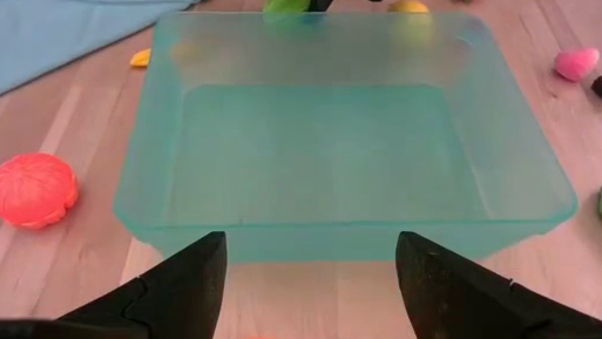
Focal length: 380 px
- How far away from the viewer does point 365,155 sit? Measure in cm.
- I'd estimate 30.6 cm.
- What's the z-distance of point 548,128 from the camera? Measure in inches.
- Maybe 13.3 in.
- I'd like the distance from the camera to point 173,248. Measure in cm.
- 21.4 cm from the camera.
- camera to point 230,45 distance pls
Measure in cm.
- 31.5 cm, roughly.
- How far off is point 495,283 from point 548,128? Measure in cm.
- Roughly 31.9 cm in a straight line.
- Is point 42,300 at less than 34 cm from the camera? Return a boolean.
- True
